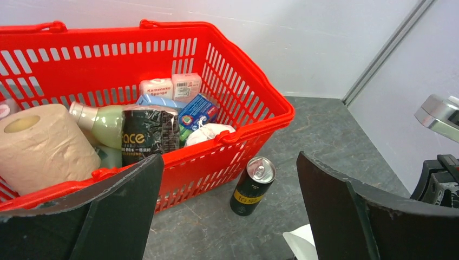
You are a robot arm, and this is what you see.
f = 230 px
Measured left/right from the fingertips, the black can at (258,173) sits 4.7 cm right.
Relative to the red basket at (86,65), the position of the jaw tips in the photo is lower.
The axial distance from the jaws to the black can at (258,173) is 12.0 cm.
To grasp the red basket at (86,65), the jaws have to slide left.
